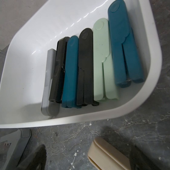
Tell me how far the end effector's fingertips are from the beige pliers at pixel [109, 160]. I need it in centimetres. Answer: ~5.6 cm
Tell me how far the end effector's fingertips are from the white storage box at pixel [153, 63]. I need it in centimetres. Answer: ~9.1 cm
